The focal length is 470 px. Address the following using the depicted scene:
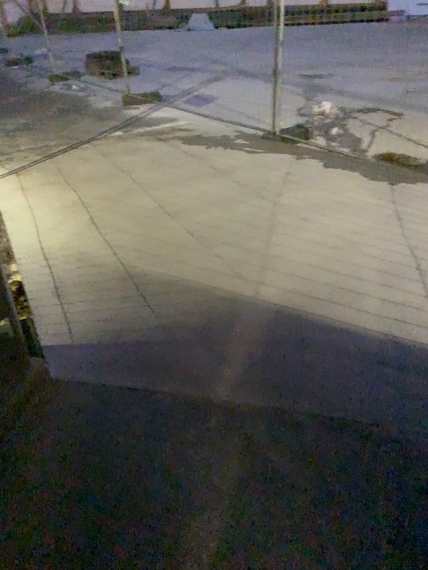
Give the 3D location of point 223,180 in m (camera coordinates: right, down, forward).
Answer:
(0.09, -0.94, 4.50)

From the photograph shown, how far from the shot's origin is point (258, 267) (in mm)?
2951

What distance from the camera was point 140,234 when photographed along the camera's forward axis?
3525 millimetres

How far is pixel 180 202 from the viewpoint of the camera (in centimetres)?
405

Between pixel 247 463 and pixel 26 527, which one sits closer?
pixel 26 527

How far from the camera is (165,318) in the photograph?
97.5 inches

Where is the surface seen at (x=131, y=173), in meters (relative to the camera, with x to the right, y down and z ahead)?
(-0.84, -1.09, 4.88)

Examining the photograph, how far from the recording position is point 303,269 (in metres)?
2.90

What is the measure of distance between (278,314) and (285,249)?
0.80 metres

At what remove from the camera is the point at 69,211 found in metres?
4.05

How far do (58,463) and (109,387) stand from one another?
1.31 ft

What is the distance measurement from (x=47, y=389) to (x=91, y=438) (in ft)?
1.22

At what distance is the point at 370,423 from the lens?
1.77 meters

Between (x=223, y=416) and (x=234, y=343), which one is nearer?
(x=223, y=416)

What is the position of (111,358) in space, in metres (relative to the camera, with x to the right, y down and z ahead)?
(-0.47, 0.37, 2.18)

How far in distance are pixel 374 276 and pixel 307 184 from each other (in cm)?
169

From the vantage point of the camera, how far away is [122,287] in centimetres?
281

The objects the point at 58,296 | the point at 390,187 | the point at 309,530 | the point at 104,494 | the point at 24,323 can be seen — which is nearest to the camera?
the point at 309,530

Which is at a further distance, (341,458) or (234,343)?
(234,343)

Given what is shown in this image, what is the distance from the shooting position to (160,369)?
210cm

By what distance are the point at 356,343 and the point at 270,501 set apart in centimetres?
95

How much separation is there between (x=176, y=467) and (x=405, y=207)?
2.94 m

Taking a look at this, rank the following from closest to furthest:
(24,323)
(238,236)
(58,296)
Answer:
(24,323) < (58,296) < (238,236)
